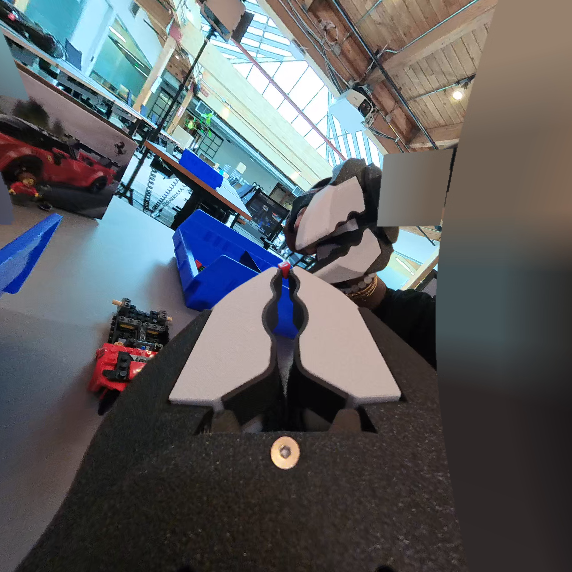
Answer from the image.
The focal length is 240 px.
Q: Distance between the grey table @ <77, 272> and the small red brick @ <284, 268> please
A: 11 in
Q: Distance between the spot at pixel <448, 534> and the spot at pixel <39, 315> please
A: 11 in
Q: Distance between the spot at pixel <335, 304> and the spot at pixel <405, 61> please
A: 159 in
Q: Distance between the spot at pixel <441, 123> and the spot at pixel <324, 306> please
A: 188 in
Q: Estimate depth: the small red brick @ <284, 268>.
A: 5 in
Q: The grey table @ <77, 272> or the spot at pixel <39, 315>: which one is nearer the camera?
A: The spot at pixel <39, 315>
